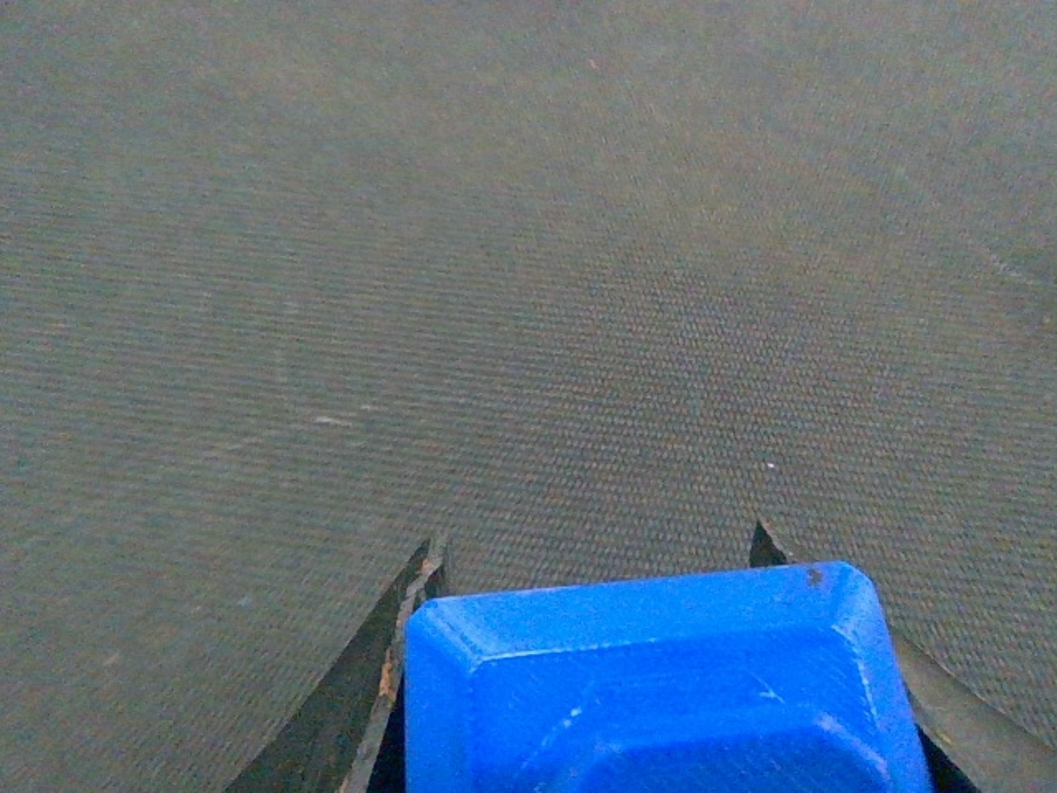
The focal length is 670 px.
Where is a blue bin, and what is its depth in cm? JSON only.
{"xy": [753, 681], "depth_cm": 5.9}
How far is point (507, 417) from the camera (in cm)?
16.8
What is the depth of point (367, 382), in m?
0.172
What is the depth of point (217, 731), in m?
0.132
